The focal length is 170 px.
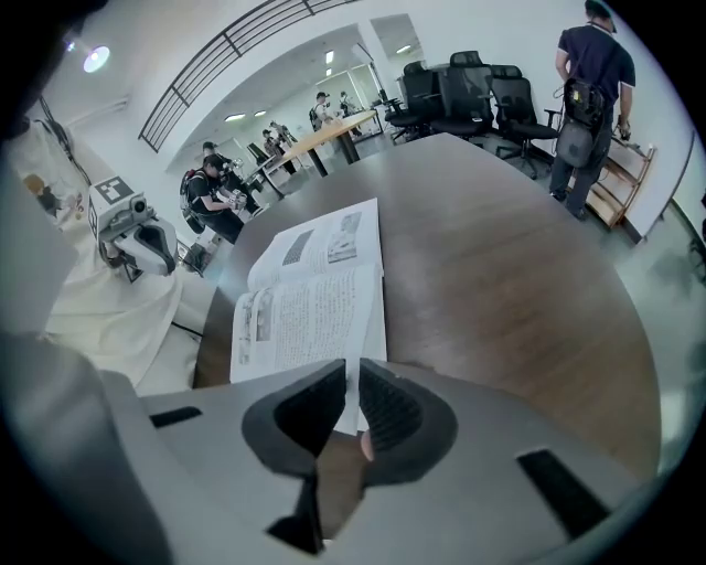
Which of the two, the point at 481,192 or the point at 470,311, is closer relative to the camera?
the point at 470,311

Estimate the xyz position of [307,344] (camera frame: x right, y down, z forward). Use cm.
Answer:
(-5.2, 7.8, 18.6)

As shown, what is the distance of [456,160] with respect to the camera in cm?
29.2

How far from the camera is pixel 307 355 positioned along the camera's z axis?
181 millimetres

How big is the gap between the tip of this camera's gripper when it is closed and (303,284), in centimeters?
14.4

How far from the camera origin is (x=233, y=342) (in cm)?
24.5

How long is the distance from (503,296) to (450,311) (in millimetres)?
63

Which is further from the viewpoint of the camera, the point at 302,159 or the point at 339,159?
the point at 302,159

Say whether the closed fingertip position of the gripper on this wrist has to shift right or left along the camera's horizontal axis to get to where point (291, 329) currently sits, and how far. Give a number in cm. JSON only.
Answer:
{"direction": "left", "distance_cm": 6.9}

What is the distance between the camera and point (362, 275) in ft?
0.652

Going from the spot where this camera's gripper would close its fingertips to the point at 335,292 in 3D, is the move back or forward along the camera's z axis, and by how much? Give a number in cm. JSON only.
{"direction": "forward", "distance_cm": 8.9}

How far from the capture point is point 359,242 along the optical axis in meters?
0.229

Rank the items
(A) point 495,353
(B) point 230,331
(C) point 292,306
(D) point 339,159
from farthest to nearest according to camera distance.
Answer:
(D) point 339,159, (B) point 230,331, (C) point 292,306, (A) point 495,353

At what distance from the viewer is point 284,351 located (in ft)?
0.646

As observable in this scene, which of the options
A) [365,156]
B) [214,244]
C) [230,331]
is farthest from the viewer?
[214,244]

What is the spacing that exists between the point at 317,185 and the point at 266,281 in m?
0.362

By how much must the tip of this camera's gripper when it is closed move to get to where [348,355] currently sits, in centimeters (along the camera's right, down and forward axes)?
(0.3, 2.6, 5.6)

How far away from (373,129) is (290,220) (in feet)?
13.311

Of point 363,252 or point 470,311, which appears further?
point 363,252

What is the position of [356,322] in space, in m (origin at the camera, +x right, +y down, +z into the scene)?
(0.006, 0.046, 0.171)

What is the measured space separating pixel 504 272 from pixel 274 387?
0.236m

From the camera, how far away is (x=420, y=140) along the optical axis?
1.338 ft

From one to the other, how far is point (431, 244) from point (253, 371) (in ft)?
1.040

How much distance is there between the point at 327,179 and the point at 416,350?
52.3 centimetres

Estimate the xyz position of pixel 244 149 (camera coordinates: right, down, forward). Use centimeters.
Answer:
(-322.0, -389.9, 373.8)

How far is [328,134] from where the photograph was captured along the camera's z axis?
1120mm

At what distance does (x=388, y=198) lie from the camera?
300 mm
